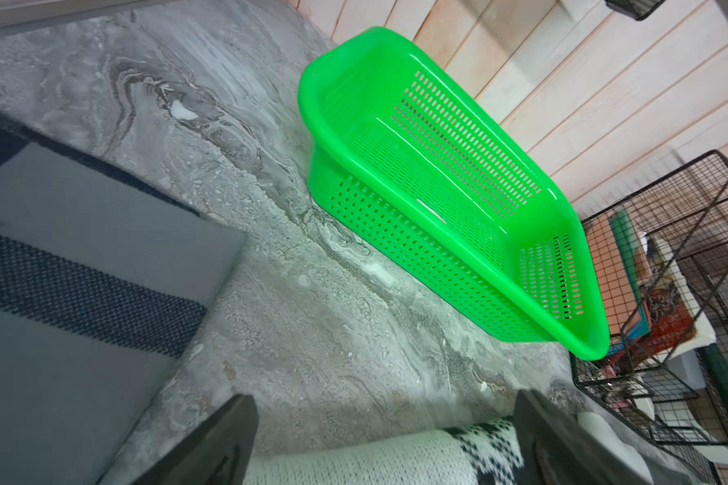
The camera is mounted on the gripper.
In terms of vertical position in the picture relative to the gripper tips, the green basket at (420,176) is further up.
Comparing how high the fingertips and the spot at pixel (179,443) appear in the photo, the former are higher.
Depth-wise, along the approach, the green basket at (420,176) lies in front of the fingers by 0.333 m.
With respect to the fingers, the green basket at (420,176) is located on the right.
